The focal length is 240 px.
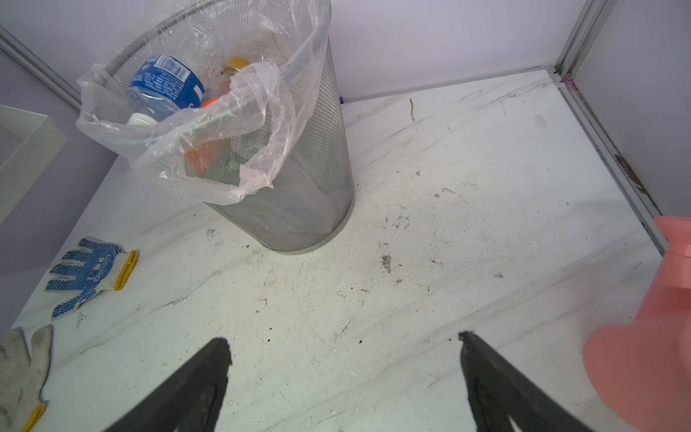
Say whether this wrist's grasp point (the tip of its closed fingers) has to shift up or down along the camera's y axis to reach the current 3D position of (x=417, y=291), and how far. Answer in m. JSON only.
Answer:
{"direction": "down", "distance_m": 0.062}

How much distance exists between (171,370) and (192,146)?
380 mm

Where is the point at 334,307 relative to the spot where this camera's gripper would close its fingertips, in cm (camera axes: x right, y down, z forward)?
(-0.9, 9.0, 27.3)

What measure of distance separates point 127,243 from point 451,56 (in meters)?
0.80

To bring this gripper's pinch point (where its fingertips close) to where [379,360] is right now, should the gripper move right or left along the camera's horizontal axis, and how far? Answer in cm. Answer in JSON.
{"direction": "right", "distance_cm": 5.1}

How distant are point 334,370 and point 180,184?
28.5 cm

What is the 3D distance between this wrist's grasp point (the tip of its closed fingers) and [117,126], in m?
0.24

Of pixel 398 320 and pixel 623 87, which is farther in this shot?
pixel 623 87

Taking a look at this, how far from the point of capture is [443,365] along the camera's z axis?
304 mm

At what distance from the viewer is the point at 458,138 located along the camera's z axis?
1.543ft

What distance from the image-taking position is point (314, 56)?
20.0 cm

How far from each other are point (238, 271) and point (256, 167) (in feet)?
0.92

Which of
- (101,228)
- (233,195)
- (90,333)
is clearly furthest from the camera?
(101,228)

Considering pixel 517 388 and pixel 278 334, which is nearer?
pixel 517 388

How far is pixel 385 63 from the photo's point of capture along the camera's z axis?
1.805 ft

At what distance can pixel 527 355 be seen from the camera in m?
0.29

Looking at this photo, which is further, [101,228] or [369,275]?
[101,228]

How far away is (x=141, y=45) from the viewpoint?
11.81 inches

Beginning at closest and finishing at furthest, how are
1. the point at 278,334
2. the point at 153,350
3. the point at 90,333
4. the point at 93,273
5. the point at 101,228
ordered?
the point at 278,334 < the point at 153,350 < the point at 90,333 < the point at 93,273 < the point at 101,228

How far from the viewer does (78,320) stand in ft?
1.51

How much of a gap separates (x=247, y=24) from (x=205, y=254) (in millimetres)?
371

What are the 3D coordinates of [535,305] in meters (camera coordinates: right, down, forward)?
(0.251, 0.118, 0.314)

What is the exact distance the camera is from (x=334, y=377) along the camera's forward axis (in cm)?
32.3

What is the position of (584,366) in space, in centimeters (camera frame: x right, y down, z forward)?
(27.5, 16.8, 27.5)

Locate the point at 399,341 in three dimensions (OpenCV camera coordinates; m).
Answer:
(0.079, 0.167, 0.328)

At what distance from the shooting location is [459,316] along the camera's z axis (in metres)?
0.33

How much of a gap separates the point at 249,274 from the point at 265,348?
118 mm
